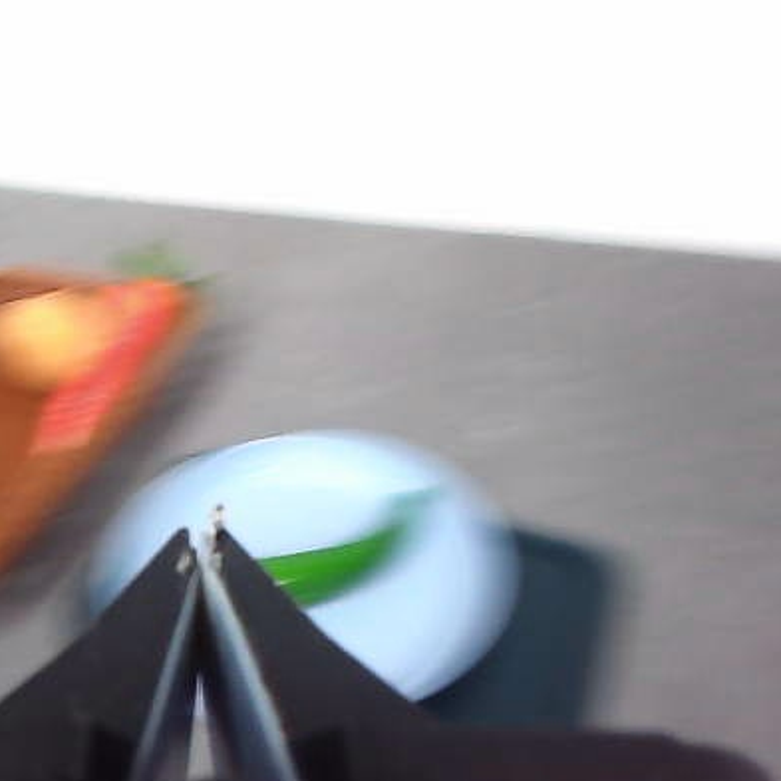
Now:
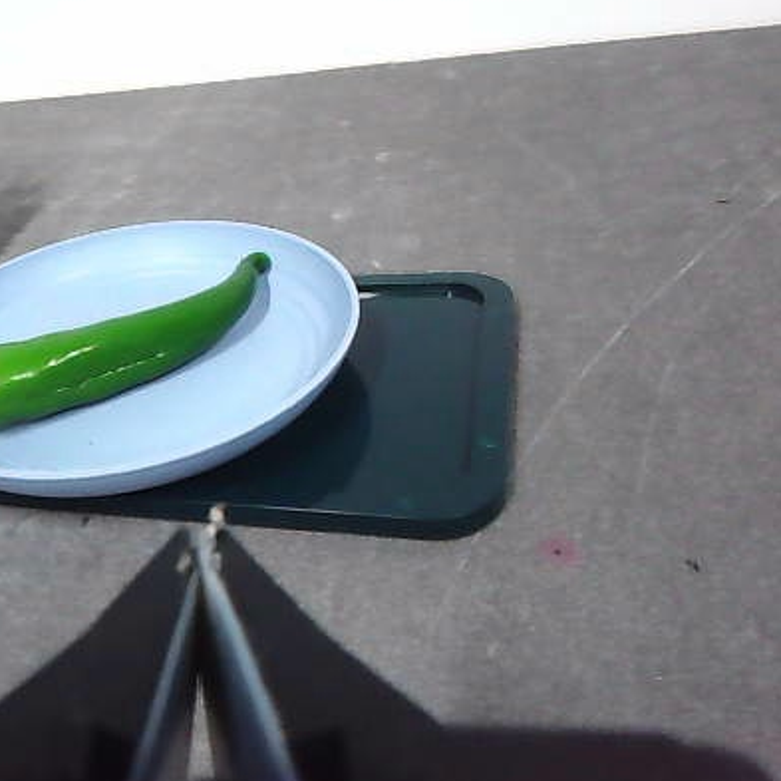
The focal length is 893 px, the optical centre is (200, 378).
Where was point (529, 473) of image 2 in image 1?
hidden
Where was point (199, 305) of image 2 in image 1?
[375, 542]
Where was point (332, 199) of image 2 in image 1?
[496, 411]
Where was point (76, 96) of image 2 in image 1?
[274, 211]
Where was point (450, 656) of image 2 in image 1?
out of view
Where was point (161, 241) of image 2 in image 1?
[347, 453]
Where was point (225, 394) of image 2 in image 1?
[386, 625]
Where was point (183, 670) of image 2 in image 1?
on the gripper
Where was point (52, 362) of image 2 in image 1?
hidden
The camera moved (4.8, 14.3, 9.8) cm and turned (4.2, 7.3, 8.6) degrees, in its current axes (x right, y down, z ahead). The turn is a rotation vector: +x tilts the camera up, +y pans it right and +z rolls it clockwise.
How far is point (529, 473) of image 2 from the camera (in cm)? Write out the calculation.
Same point in image 1: hidden, so can't triangulate
Depth by eye: about 30.6 cm
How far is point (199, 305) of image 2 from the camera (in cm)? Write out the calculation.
Same point in image 1: (375, 542)
Lens distortion: small
Without the rotation = (375, 542) rotated by (-4.2, -7.3, -8.6) degrees = (288, 587)
Parallax in y = 587 - 305 = 282 px
Pixels from centre = 587 - 378 = 209 px
Depth = (focal length * move down - pixels from centre * move ahead) / parallax = (893 * 14.3 - 209 * 9.8) / 282 = (12769.9 - 2048.2) / 282 = 10721.7 / 282 = 38.0 cm
